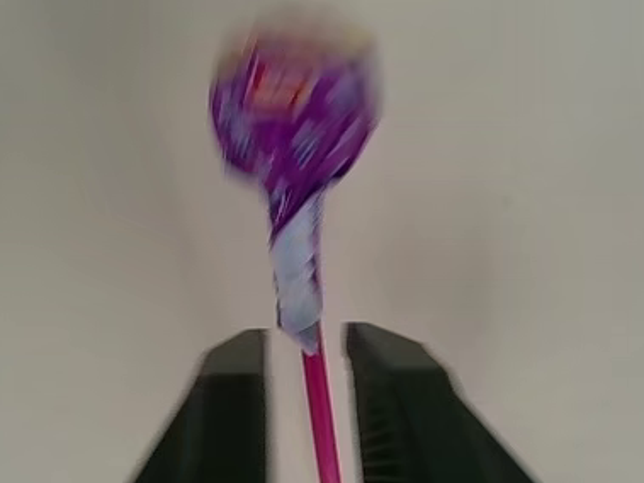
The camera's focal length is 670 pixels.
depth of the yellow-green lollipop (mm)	Can't see any yellow-green lollipop
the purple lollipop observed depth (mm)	95
